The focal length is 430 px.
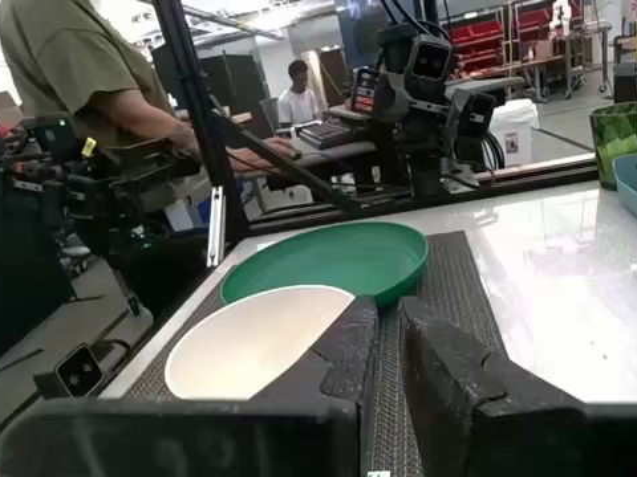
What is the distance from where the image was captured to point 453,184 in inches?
31.32

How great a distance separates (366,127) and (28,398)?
2453 mm

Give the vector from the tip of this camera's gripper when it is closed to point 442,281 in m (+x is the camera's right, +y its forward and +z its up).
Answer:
(0.128, 0.384, -0.031)

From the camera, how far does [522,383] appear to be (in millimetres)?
60

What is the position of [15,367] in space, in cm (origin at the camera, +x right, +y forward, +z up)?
(-196.0, 288.2, -84.0)

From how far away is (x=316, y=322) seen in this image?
0.399 metres

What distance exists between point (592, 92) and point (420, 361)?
273.14 inches

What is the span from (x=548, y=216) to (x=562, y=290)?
0.218 metres

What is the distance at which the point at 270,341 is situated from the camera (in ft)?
1.336

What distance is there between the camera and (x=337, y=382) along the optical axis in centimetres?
6.2

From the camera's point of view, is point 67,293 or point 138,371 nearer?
point 138,371

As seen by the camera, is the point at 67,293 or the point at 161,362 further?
the point at 67,293

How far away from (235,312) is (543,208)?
0.490 meters

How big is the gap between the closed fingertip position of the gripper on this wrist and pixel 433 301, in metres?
0.367

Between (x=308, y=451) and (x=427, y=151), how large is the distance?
0.738 meters

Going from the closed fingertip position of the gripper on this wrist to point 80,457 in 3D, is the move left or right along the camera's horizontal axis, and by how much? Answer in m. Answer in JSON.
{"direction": "left", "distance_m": 0.038}

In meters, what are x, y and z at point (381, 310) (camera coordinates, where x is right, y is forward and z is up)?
(0.068, 0.455, -0.078)

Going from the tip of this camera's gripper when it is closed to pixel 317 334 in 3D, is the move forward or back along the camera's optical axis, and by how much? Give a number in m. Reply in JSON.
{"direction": "forward", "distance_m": 0.288}

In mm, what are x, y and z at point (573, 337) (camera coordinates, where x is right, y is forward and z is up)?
(217, 345, -84)

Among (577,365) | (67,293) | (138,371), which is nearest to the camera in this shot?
(577,365)

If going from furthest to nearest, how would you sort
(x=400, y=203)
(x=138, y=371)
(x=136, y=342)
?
(x=400, y=203)
(x=136, y=342)
(x=138, y=371)

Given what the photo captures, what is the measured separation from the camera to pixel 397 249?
1.897ft

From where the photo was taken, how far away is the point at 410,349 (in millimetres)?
91

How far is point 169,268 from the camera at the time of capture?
1.003m

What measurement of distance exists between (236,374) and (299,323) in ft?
0.233

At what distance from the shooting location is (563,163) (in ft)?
2.552

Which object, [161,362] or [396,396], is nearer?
[396,396]
